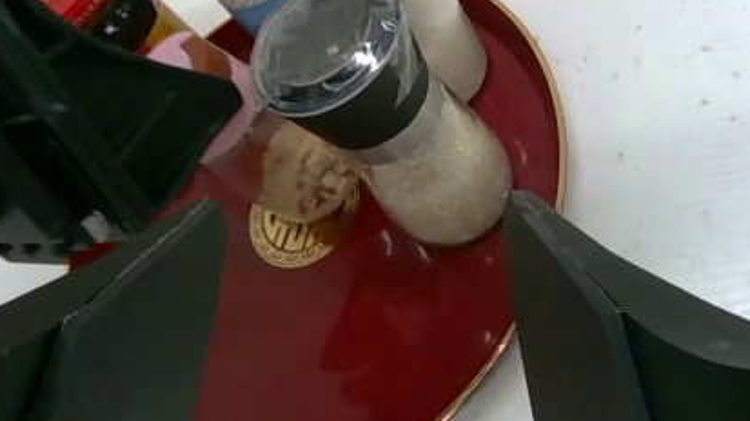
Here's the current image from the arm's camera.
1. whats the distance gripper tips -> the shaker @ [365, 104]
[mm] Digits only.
98
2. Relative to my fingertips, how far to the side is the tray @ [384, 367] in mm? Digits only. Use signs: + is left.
-4
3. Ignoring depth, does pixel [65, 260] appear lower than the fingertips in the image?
yes
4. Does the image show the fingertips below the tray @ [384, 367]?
no
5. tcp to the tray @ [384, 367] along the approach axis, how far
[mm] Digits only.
40
